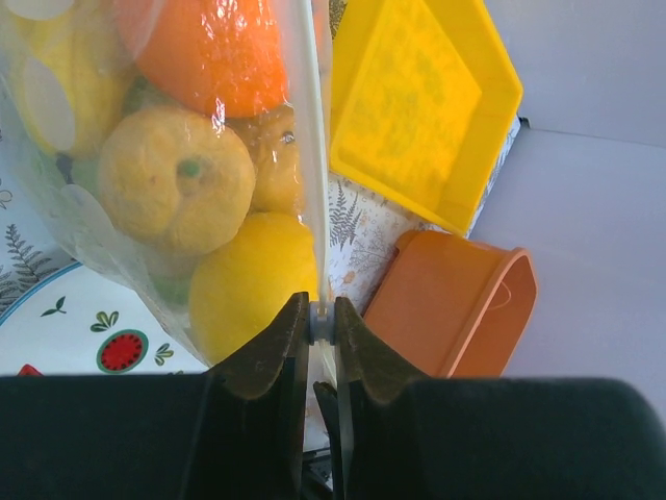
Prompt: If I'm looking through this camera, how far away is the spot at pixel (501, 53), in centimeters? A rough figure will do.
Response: About 53 cm.

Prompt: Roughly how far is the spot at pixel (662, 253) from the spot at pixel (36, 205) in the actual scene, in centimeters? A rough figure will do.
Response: About 88 cm.

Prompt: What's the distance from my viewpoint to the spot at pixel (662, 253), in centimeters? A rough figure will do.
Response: About 69 cm.

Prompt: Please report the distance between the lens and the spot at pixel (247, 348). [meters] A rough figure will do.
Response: About 0.09 m.

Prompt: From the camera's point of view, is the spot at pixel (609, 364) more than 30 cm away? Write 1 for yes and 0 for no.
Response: 1

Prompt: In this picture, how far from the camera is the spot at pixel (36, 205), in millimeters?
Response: About 256 mm.

